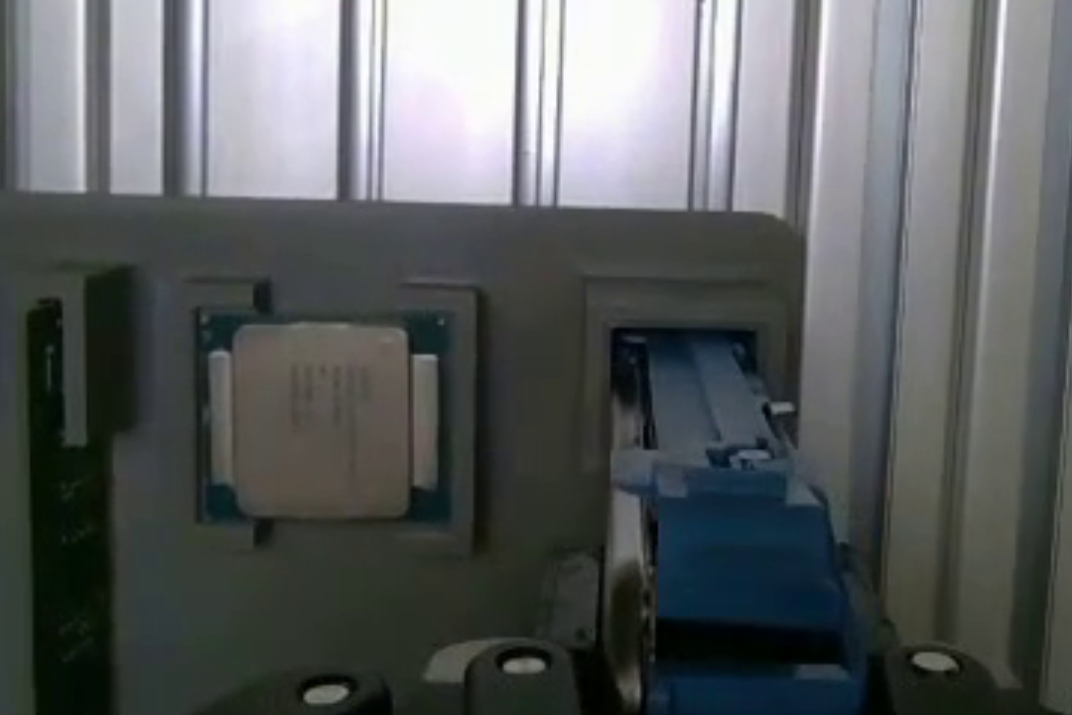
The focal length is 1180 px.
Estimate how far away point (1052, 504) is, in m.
0.273
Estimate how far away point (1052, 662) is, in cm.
27.5
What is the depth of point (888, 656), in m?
0.116
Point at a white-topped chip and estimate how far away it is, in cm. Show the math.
Position in the image: (323, 391)
Edges: (323, 326), (323, 519)
Apparent span = 519 - 326 = 193 px
Actual span ~ 4.2 cm
Distance = focal length * actual span / apparent span = 1180 * 4.2 / 193 = 25.7 cm
